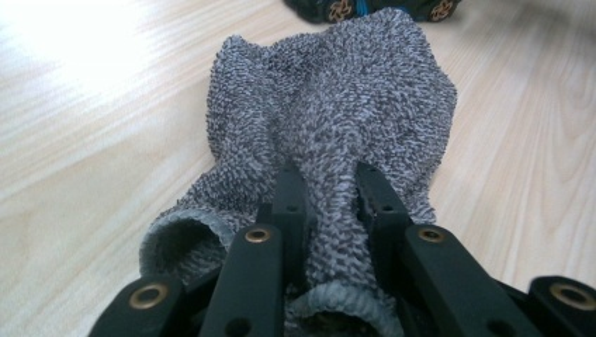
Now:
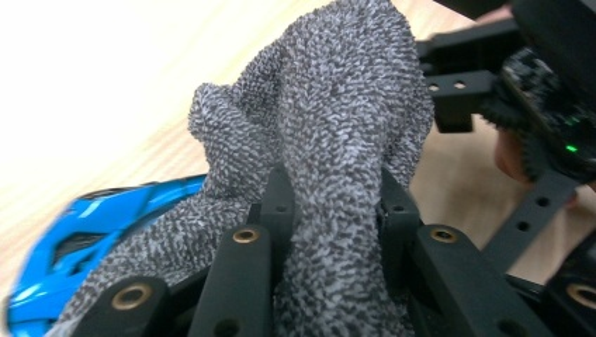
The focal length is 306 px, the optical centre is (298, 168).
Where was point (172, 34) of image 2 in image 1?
out of view
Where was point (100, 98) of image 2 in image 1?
out of view
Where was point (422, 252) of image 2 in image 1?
on the gripper
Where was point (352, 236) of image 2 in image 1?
moved
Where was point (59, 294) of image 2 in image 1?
out of view
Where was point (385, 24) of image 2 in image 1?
moved
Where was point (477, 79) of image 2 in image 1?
out of view
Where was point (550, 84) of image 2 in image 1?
out of view
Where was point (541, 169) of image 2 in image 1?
moved
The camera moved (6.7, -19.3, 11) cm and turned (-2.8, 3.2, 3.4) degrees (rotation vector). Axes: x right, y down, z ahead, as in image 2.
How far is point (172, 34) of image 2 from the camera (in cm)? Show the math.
Same point in image 1: out of view, so can't triangulate
Depth ≈ 20.5 cm
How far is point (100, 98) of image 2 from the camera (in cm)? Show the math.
Same point in image 1: out of view, so can't triangulate
Depth ≈ 16.8 cm
